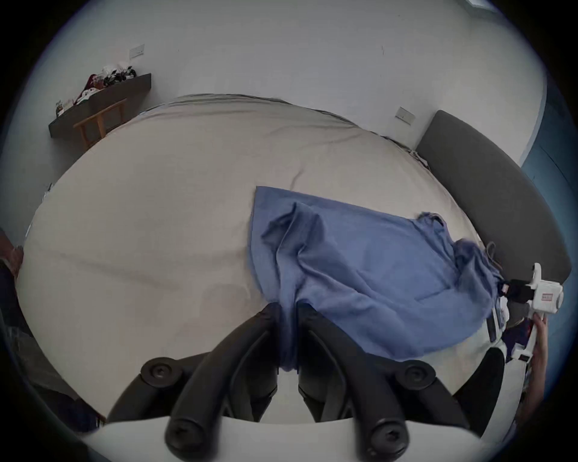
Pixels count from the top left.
how far away is the point at x=204, y=311 from the camera in this shot
Report lengths in centimeters. around 17.8 centimetres
how far away is the point at x=225, y=162 from the camera in this shot
Report lengths in centimeters. around 36.8 centimetres
how far away is the point at x=208, y=313 from the camera in this shot
Report lengths in centimeters. around 17.8 centimetres
how far away is the point at x=174, y=343 from the camera in this shot
Report lengths in centimeters. around 14.2 centimetres
how far away is the point at x=312, y=148 from the camera in this shot
Report lengths in centimeters. around 52.4 centimetres
how far away is the point at x=396, y=298 from the camera in this shot
Report lengths in centimeters. around 22.0 centimetres
how about the point at x=438, y=225, is it farther than 20 centimetres from the camera
True or false? true
How far from the point at x=396, y=298 is the point at x=204, y=311, in centimeters? around 27.3 centimetres
